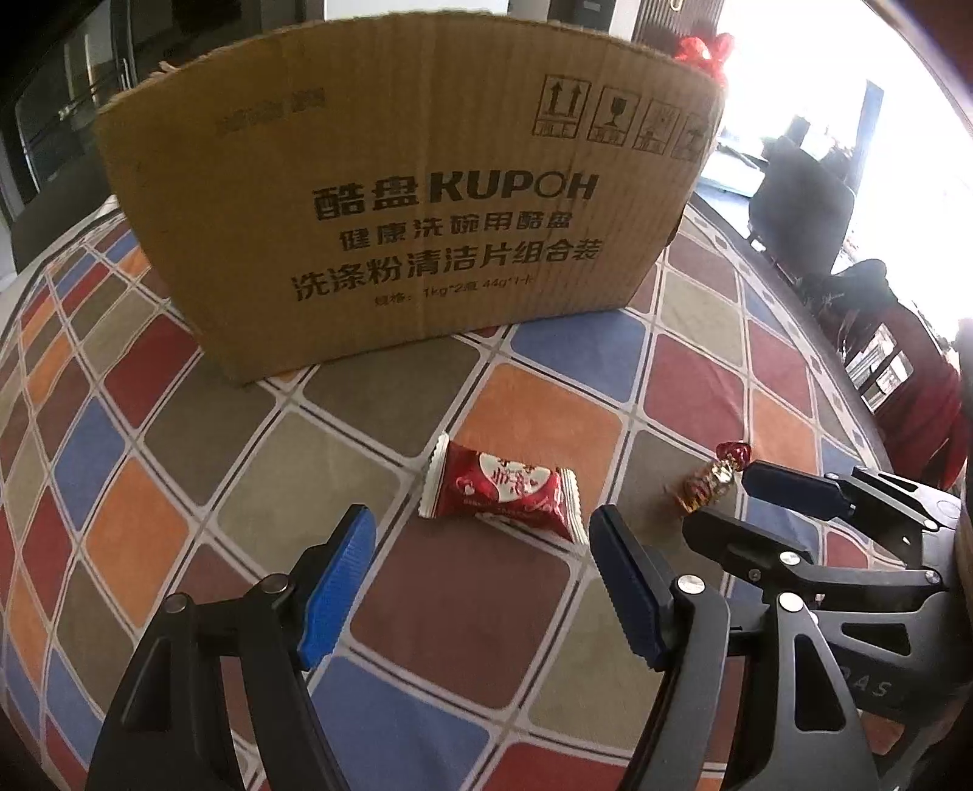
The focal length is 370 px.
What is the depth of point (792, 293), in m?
0.269
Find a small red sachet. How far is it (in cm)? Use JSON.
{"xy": [488, 487], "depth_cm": 13.1}
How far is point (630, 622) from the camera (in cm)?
7.4
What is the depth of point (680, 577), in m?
0.072
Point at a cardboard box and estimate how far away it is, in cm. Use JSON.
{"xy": [326, 190], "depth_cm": 9.4}
